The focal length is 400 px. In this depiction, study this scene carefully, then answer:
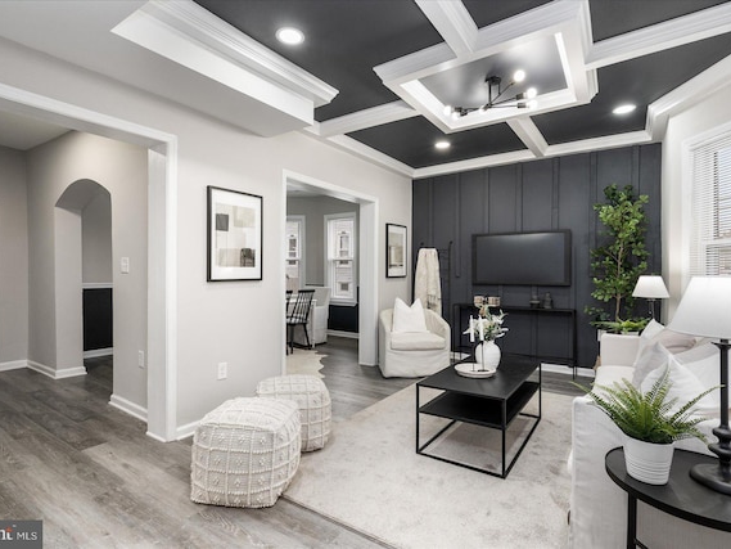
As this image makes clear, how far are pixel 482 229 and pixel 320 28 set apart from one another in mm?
3817

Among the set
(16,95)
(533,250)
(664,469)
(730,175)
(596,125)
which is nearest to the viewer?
(664,469)

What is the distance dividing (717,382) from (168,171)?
352 cm

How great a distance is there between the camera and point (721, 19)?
236 centimetres

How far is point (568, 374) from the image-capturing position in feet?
16.2

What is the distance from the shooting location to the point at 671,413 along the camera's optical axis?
5.26ft

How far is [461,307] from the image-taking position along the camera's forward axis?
580 cm

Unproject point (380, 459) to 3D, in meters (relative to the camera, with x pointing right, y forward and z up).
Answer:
(0.10, 2.71, -1.25)

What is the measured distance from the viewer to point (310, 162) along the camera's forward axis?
4280 millimetres

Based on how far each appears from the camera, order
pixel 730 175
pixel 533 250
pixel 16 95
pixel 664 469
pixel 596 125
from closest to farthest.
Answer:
1. pixel 664 469
2. pixel 16 95
3. pixel 730 175
4. pixel 596 125
5. pixel 533 250

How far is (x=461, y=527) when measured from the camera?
79.1 inches

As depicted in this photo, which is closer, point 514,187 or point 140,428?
point 140,428

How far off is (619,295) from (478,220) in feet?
6.59

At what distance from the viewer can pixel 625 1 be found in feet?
7.41

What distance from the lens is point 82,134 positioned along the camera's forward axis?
4070mm

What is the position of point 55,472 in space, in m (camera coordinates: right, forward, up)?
(-1.93, 2.50, -1.24)

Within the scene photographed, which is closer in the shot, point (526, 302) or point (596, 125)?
point (596, 125)

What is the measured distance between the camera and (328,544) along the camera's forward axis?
1.88 meters

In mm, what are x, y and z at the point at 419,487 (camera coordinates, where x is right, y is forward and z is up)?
(320, 2374, -1262)

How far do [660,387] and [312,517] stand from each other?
1.72m

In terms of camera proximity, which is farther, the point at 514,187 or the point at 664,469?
the point at 514,187

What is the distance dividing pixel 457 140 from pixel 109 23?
357cm

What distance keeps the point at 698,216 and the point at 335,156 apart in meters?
3.50
